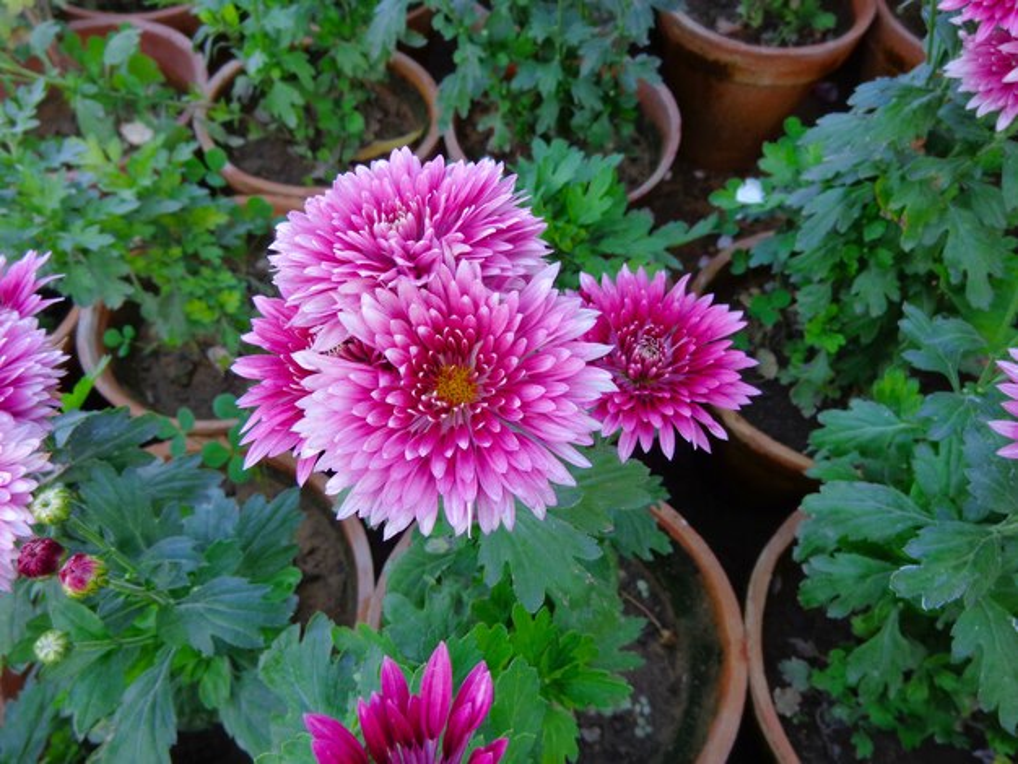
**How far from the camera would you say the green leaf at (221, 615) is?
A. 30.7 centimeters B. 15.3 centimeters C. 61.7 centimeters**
C

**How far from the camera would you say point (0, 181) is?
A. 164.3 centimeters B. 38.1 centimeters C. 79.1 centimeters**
C

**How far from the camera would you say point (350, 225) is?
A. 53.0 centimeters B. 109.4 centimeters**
A

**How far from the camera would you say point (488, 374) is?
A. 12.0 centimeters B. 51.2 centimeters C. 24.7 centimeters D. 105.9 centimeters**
B

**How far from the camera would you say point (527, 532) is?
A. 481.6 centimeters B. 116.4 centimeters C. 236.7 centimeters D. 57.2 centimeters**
D

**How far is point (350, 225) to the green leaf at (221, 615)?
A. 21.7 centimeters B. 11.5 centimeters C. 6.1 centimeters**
A

